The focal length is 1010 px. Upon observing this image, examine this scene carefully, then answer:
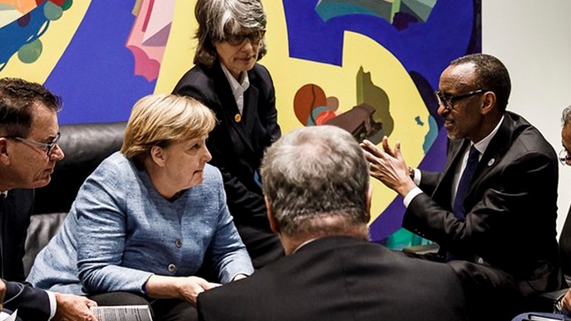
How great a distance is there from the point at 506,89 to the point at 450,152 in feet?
1.31

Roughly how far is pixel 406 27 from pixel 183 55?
1242 mm

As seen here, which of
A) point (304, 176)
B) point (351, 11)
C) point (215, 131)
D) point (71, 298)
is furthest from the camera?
point (351, 11)

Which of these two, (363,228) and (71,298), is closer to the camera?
(363,228)

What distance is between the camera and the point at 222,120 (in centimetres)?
428

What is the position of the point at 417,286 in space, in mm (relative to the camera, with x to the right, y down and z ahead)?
(274, 260, 2108)

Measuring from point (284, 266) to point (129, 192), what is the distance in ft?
4.91

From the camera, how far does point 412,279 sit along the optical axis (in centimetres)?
211

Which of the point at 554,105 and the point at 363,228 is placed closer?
the point at 363,228

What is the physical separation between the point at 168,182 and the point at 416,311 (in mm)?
1618

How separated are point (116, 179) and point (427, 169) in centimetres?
237

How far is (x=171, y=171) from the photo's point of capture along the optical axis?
351 cm

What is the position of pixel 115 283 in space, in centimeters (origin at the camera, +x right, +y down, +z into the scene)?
(-58, 42, 342)

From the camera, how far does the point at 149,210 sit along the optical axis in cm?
352

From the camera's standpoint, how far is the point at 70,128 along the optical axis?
4.21m

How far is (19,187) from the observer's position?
3.37 meters

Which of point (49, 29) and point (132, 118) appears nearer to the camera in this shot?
point (132, 118)

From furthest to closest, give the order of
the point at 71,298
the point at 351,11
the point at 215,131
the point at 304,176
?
the point at 351,11, the point at 215,131, the point at 71,298, the point at 304,176

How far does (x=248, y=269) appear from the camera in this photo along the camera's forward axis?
3.71 metres

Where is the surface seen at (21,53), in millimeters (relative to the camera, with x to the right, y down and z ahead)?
(-1162, -470, 4387)

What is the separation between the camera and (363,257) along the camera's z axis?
2.10 metres

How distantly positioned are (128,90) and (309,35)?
3.18 feet

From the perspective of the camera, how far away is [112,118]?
4.64 m
